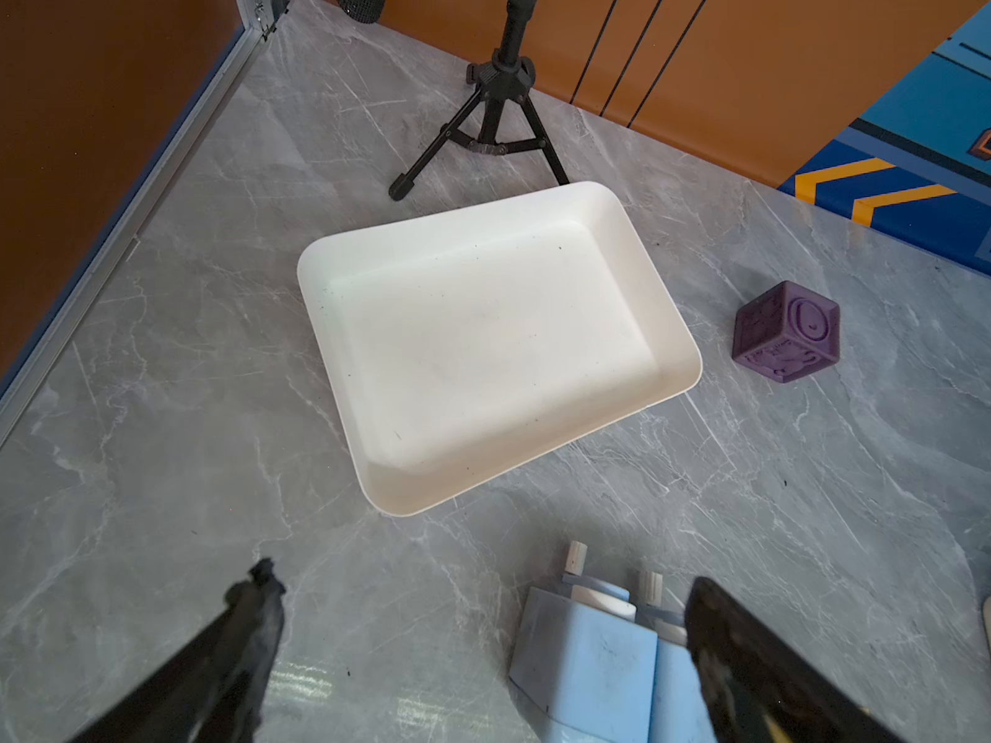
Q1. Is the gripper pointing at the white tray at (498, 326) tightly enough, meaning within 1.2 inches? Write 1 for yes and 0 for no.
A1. 0

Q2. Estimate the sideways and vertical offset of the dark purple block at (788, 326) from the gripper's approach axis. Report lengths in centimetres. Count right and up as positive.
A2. +24.9, -4.1

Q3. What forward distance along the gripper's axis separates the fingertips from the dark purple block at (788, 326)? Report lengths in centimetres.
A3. 26.0

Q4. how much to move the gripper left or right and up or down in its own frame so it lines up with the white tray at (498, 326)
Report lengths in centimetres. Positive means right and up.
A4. +0.7, -4.0

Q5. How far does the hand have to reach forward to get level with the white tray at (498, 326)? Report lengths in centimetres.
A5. 25.9

